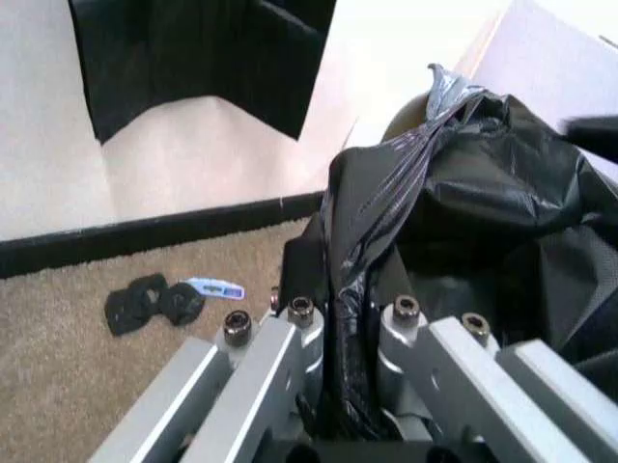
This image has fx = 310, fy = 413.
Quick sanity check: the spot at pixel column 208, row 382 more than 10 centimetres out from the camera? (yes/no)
no

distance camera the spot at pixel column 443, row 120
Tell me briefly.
Its depth is about 14.2 centimetres.

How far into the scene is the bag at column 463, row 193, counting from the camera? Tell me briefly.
It's 13.4 centimetres away.

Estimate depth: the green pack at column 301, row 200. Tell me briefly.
No green pack in view, so I can't say.

